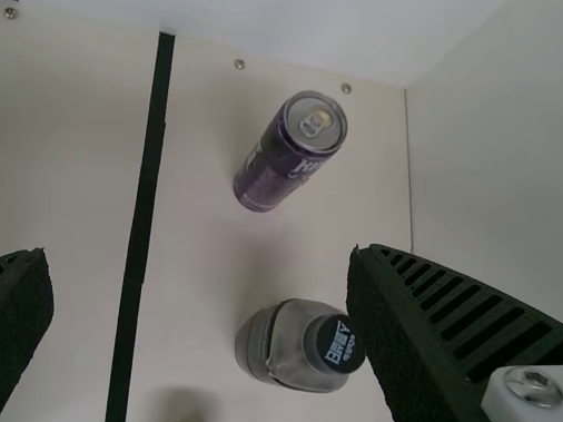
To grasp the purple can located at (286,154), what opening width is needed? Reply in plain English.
Approximately 5.3 cm.
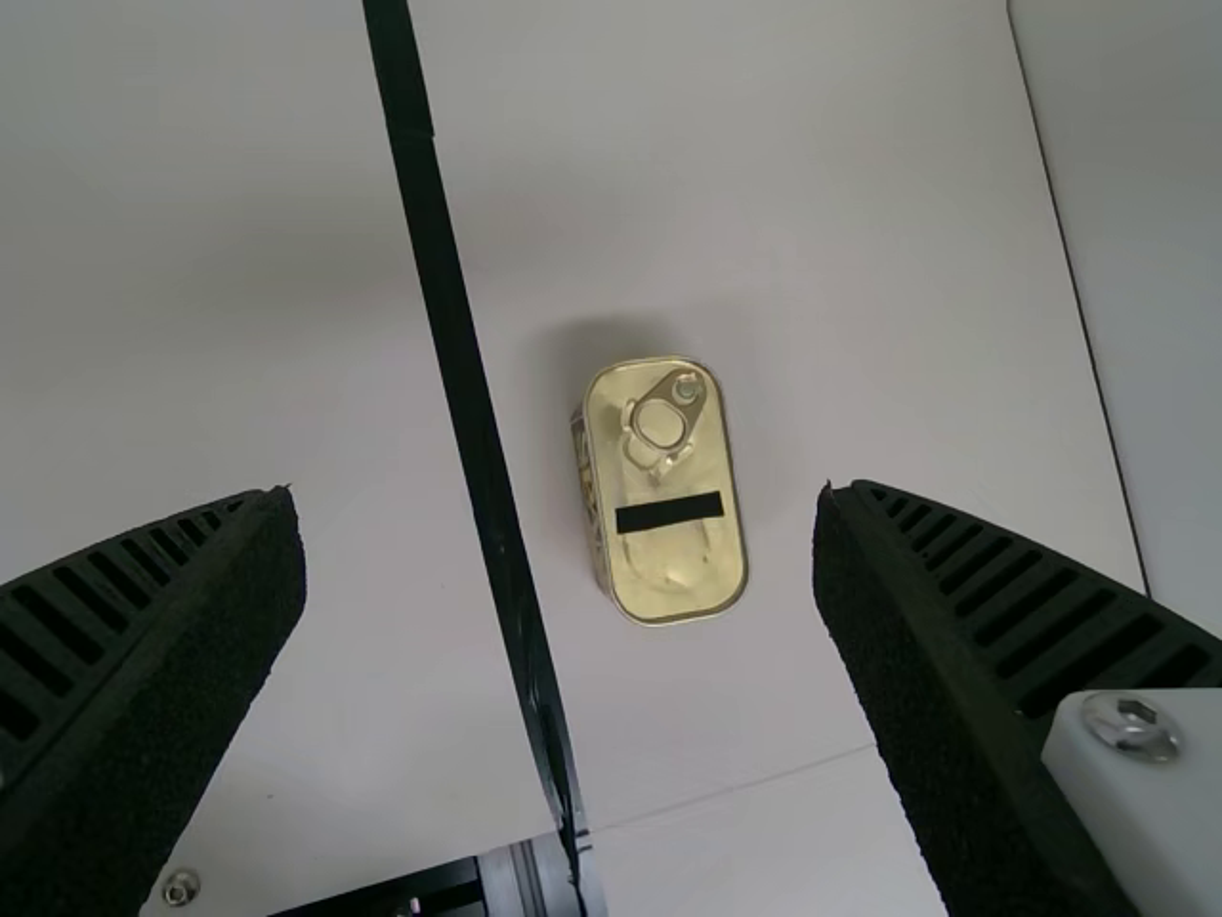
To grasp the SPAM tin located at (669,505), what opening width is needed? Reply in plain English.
Approximately 5.8 cm.
